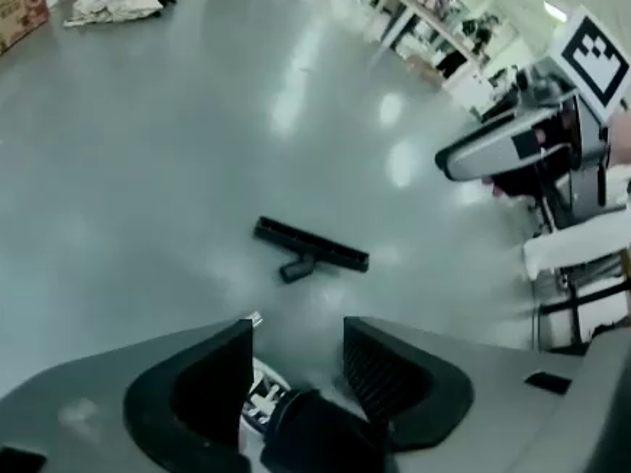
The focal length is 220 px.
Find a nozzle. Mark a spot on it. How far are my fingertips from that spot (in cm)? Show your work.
Where the fingertips would meet: pixel (309, 316), depth ~ 11.0 cm
Nozzle: pixel (312, 248), depth ~ 46.6 cm
Forward = object depth - fingertip depth = 46.6 - 11.0 = 35.6 cm
Right of the fingertips ~ 3.1 cm
Down from the fingertips ~ 1.7 cm
Total distance = sqrt(forward**2 + right**2 + down**2) = sqrt(35.6**2 + 3.1**2 + 1.7**2) = 35.8 cm
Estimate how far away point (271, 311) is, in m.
0.416
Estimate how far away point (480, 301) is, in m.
0.657
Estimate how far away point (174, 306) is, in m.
0.352
